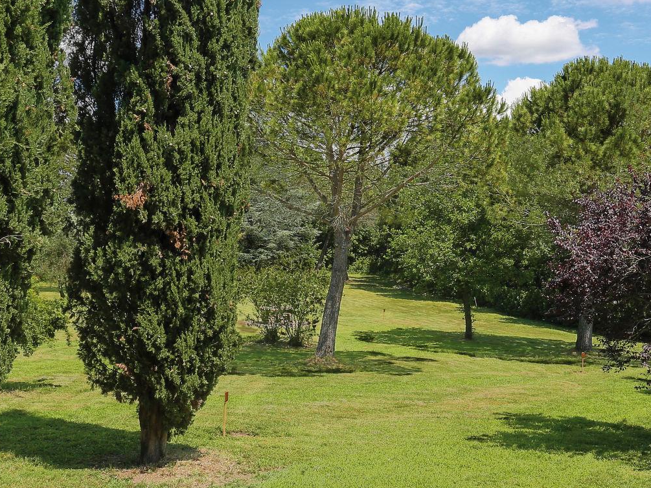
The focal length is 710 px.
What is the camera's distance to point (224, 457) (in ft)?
31.0

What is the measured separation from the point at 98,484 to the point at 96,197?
3266 millimetres

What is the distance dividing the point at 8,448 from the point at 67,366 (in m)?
8.04

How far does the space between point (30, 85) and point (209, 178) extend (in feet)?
8.88

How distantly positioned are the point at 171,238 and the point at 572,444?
21.6 feet

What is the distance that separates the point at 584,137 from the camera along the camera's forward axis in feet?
83.9

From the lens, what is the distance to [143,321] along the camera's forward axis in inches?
324

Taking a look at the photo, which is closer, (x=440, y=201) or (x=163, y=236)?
(x=163, y=236)

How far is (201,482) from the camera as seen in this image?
8358mm

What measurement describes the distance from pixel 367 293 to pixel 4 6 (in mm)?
36739

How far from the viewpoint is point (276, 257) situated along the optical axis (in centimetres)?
3215

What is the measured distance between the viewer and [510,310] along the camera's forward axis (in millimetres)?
36343

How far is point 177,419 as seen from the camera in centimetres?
873

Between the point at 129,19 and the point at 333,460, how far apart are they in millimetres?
6095

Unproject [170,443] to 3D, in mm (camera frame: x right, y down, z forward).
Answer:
(-2116, 2750, 10050)

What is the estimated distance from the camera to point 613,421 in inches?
493

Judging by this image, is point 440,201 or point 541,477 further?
point 440,201

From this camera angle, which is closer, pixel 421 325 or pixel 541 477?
pixel 541 477

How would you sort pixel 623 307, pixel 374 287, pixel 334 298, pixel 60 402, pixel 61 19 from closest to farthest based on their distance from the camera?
1. pixel 61 19
2. pixel 623 307
3. pixel 60 402
4. pixel 334 298
5. pixel 374 287

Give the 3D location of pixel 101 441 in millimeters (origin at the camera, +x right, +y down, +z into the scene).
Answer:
(-3161, 2811, 10462)

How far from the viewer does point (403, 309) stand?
36.8m

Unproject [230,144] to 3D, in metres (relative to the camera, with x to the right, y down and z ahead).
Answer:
(-1.11, -1.20, 8.62)

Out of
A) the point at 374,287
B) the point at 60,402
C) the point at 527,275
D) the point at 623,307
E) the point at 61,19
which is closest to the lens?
the point at 61,19
